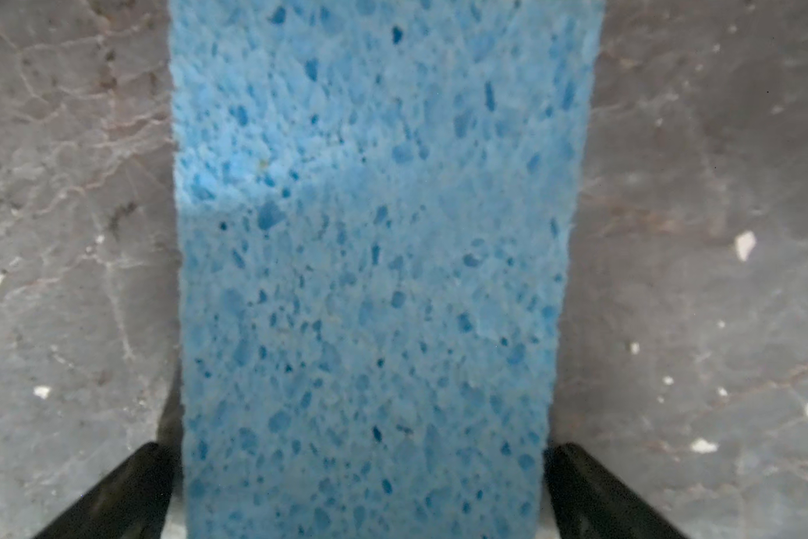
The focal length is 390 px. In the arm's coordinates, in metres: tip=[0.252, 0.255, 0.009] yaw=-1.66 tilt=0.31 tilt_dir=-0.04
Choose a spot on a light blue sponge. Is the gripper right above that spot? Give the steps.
Light blue sponge: pixel (381, 115)
Where the gripper would land: (357, 460)
Gap right in the picture ≈ 0.004 m
Gap up in the picture ≈ 0.074 m
Picture right, in the arm's axes = (cos(yaw), sin(yaw)) = (cos(-1.66), sin(-1.66)) = (-0.089, -0.996)
Picture up, in the arm's axes = (-sin(yaw), cos(yaw)) = (0.996, -0.089)
Move = gap right * picture right + gap up * picture up = 0.004 * (-0.089, -0.996) + 0.074 * (0.996, -0.089) = (0.073, -0.011) m
Goal = tip + move = (0.252, 0.255) + (0.073, -0.011) = (0.325, 0.244) m
Length of the move = sqrt(0.073^2 + (-0.011)^2) = 0.074 m
Lined up (within 0.02 m)? 0.074 >= 0.02, so no
